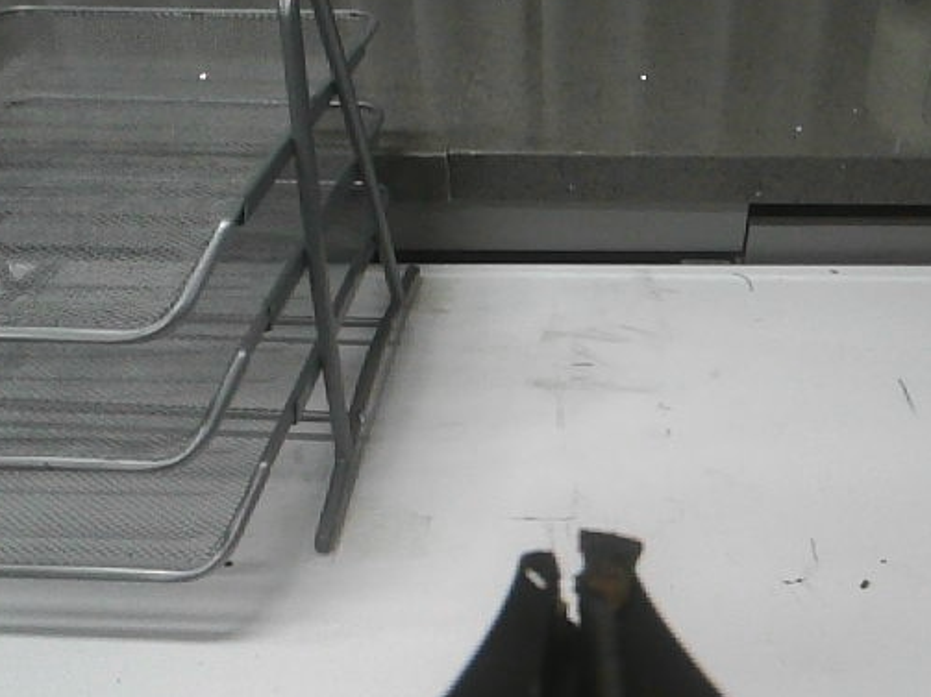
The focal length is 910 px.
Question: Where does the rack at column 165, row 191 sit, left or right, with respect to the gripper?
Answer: left

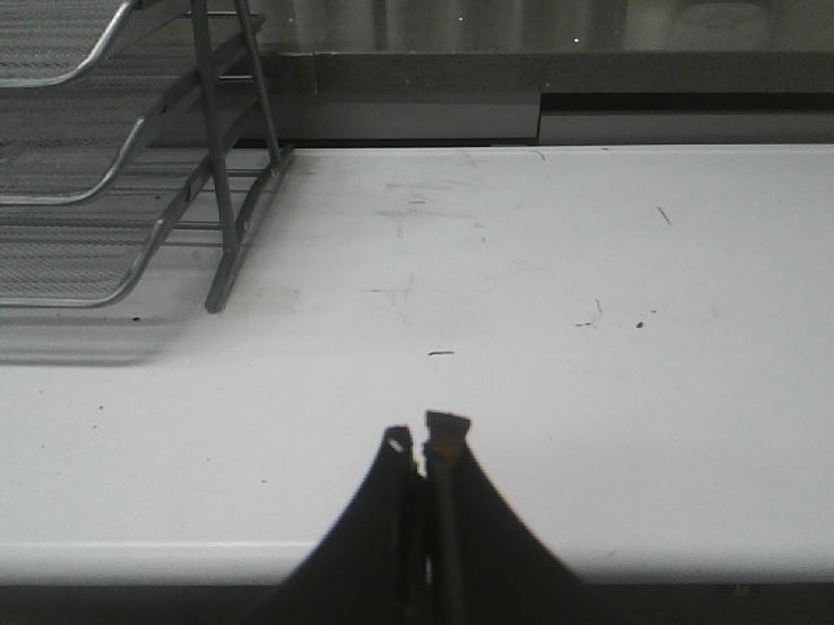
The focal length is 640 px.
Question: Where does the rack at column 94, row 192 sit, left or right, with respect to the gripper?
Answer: left

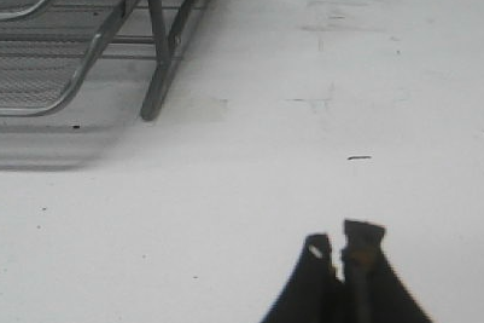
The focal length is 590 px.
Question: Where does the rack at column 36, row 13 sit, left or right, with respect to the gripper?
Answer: left

